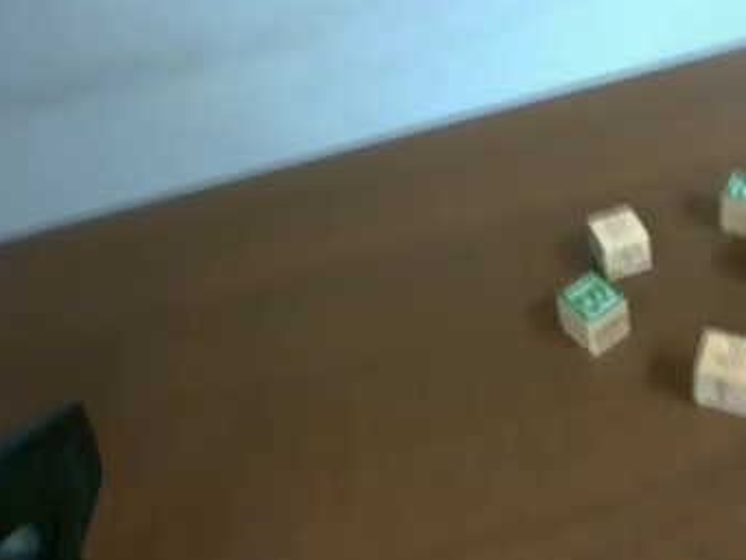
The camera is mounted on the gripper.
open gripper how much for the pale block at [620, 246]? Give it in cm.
3.8 cm
